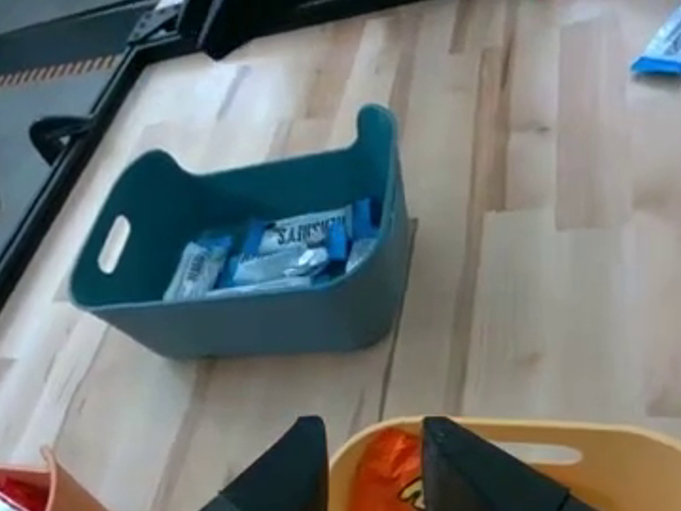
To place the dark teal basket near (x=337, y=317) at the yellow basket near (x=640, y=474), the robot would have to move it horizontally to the right in the image.
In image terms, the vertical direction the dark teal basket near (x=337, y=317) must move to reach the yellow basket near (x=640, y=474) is down.
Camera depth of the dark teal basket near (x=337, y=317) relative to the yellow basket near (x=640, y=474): farther.
